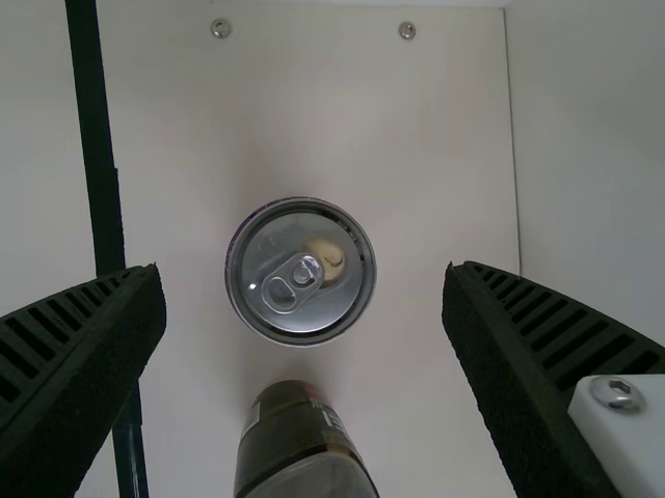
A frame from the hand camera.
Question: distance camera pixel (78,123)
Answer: 26.9 centimetres

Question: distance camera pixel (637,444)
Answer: 5.4 centimetres

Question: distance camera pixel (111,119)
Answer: 27.3 centimetres

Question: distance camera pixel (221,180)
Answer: 28.8 centimetres

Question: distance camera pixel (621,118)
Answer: 23.7 centimetres

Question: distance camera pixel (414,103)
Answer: 31.4 centimetres

